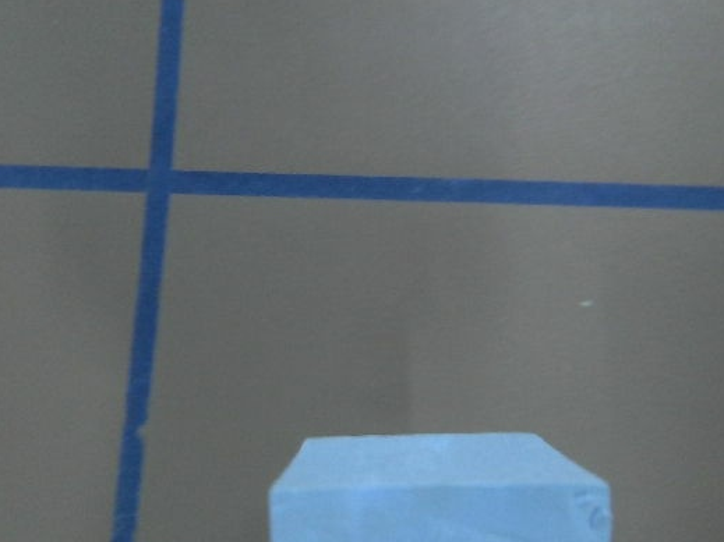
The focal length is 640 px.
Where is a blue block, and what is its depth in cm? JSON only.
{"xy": [487, 514], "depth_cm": 13.2}
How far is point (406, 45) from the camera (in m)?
0.26
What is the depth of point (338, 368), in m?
0.25
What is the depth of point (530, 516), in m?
0.13
